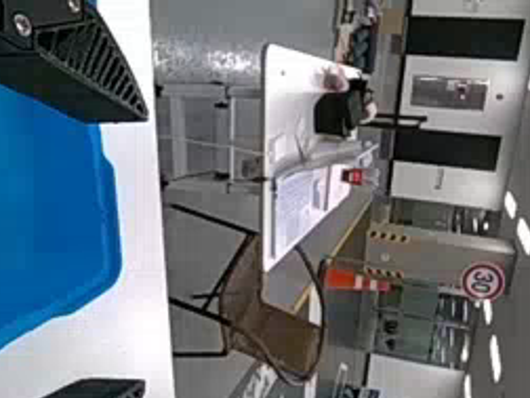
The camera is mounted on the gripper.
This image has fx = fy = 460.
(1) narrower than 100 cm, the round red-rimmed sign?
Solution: yes
